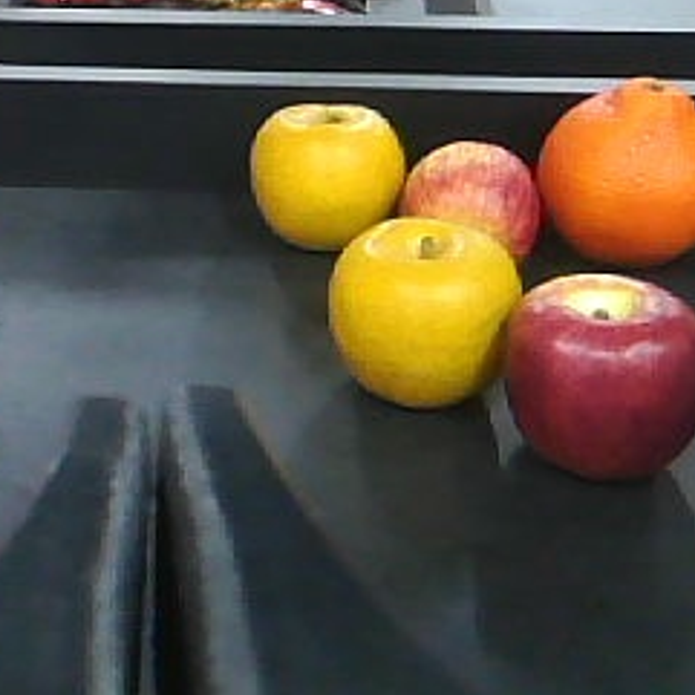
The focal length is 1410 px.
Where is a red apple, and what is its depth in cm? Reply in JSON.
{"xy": [471, 180], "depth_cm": 71.0}
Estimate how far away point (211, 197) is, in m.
0.847
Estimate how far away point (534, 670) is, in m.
0.481
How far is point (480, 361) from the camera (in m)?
0.600
